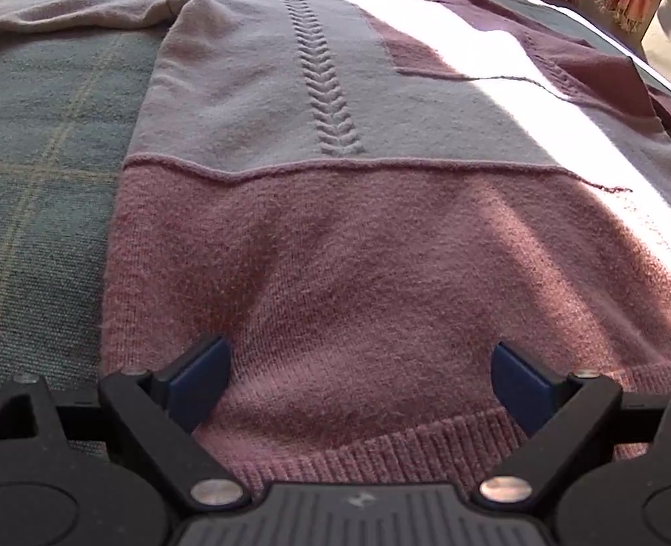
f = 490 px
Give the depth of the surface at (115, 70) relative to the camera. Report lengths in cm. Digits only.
24.6
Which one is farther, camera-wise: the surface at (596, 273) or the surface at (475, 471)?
surface at (596, 273)
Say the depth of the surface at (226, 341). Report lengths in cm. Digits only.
15.5
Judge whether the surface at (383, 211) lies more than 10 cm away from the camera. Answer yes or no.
yes
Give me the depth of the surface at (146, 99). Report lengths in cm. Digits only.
22.1
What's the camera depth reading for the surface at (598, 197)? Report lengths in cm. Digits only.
25.0
